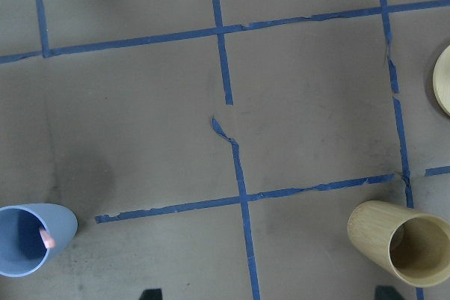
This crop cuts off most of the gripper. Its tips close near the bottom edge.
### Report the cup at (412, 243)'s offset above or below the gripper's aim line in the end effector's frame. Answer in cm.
6.7 cm down

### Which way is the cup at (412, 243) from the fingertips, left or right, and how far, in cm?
21.6 cm to the right

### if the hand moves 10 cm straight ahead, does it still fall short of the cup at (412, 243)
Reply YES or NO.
YES

